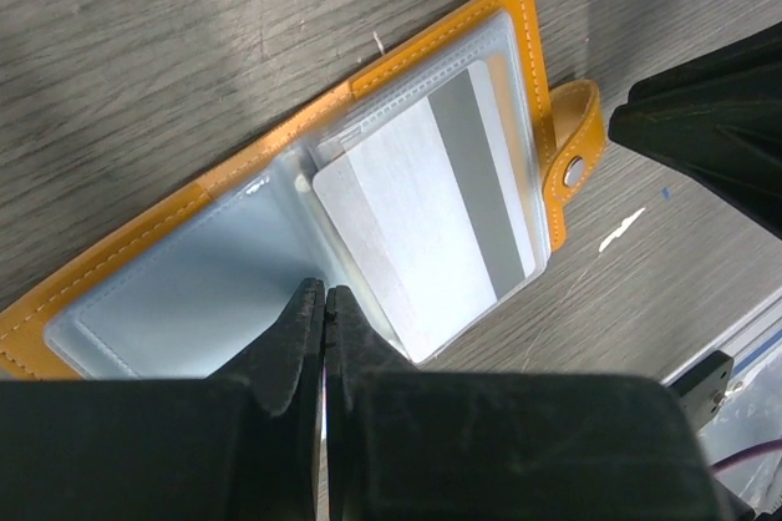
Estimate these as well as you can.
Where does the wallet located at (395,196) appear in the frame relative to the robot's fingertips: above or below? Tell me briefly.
The wallet located at (395,196) appears above the robot's fingertips in the frame.
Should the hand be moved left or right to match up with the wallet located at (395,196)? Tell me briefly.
The wallet located at (395,196) is positioned to the gripper's right.
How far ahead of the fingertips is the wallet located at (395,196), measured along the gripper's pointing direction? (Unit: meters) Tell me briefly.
To be level with the wallet located at (395,196), the gripper must still advance 0.014 m.
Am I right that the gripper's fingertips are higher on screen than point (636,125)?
No.
